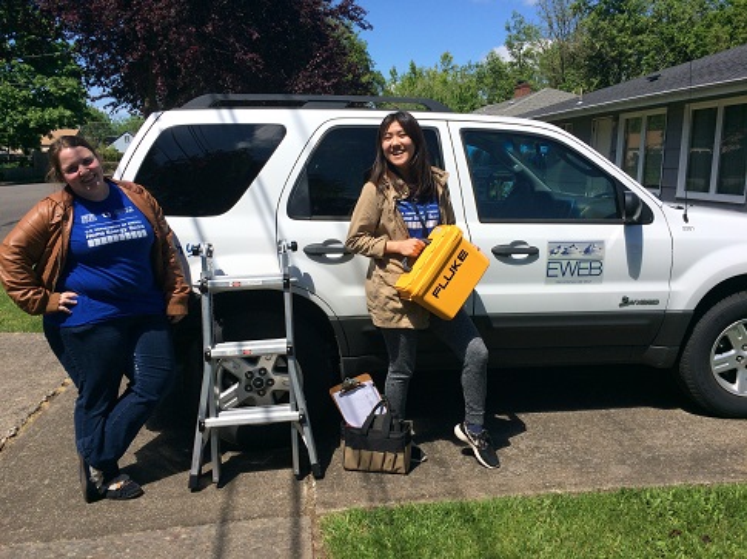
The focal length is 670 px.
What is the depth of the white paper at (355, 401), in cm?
362.7
